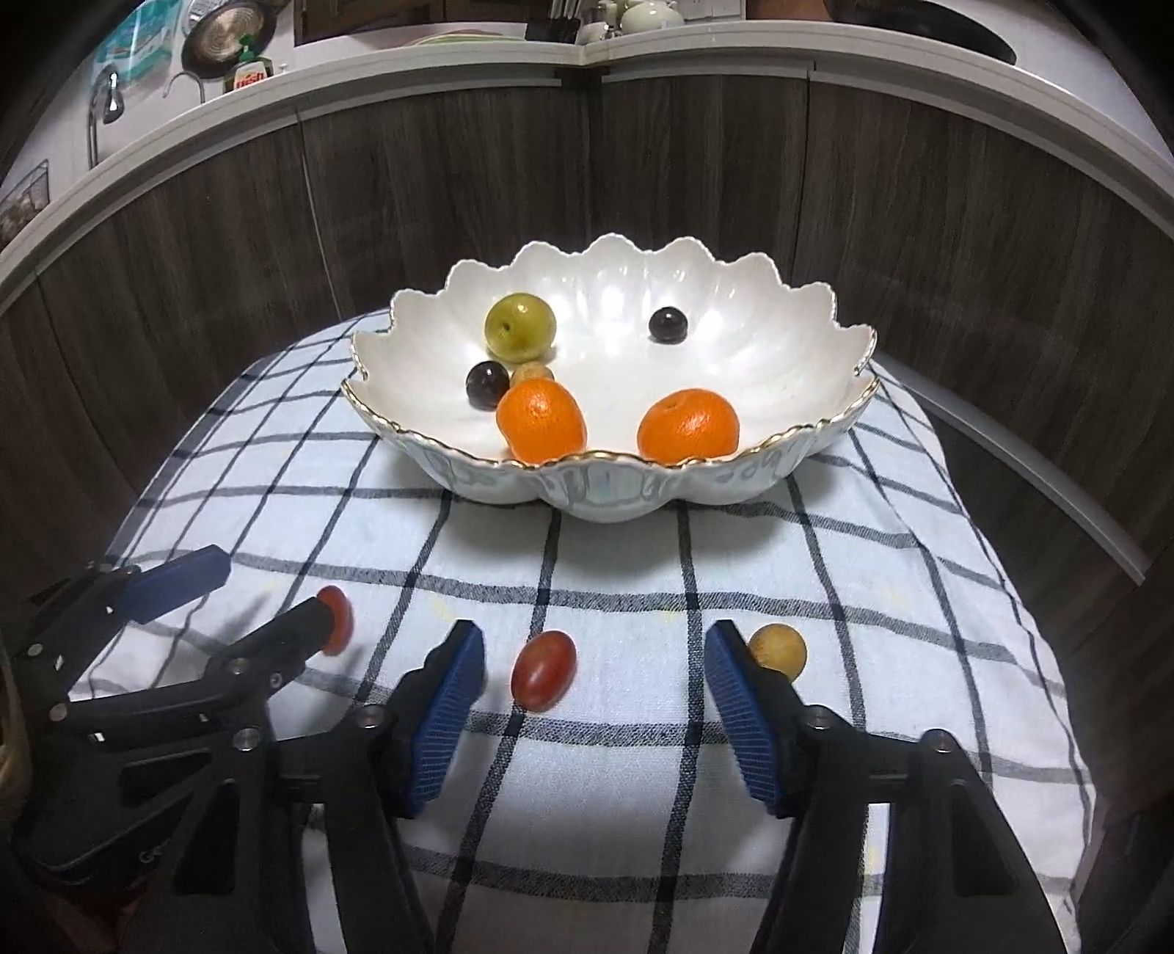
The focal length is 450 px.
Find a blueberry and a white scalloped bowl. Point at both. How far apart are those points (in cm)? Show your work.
Blueberry: at (486, 382), depth ~ 24.8 cm
White scalloped bowl: at (764, 343), depth ~ 27.4 cm
Gap in the image plane ~ 17.9 cm
Depth gap = 27.4 - 24.8 = 2.6 cm
Distance = sqrt(gap in the image plane**2 + depth gap**2) = sqrt(17.9**2 + 2.6**2) = 18.1 cm
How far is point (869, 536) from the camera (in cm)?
18.4
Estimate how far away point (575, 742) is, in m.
0.134
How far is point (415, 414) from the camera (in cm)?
22.6
